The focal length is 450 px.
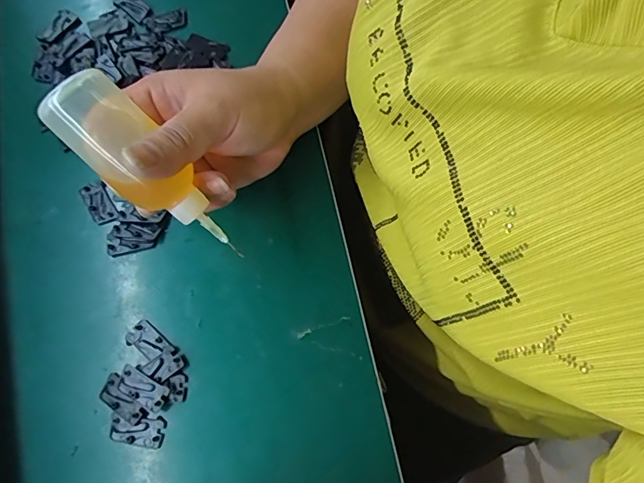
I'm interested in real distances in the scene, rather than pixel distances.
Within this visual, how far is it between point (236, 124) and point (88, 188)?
154mm

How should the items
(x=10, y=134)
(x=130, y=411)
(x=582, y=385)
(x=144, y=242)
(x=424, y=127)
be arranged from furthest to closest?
(x=10, y=134), (x=144, y=242), (x=130, y=411), (x=424, y=127), (x=582, y=385)

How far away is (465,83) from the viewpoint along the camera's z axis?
7.44 inches

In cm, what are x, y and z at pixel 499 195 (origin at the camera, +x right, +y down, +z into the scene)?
(7.6, -2.0, 18.7)

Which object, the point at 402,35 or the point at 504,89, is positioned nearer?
the point at 504,89

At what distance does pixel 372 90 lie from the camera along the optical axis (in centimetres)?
24.0

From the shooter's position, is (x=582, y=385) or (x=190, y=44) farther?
(x=190, y=44)

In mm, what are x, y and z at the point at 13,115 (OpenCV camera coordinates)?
(-235, -98, 372)

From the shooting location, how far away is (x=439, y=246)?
21.5 centimetres

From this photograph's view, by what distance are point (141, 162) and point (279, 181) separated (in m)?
0.128

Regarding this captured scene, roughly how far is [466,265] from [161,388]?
8.25 inches

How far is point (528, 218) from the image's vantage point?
0.174 m

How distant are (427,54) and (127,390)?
0.269m

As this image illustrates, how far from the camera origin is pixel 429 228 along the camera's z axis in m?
0.219

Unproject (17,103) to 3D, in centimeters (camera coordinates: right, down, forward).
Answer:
(-23.3, -10.8, 37.4)

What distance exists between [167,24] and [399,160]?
257mm

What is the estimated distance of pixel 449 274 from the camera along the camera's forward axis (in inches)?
8.39

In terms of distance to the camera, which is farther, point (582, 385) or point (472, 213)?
point (472, 213)

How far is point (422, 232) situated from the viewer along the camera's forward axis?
0.740ft

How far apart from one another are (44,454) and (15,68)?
0.938 ft

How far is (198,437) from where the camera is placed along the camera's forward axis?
297mm

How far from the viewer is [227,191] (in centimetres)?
27.8

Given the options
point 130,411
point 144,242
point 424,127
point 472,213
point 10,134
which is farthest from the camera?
point 10,134
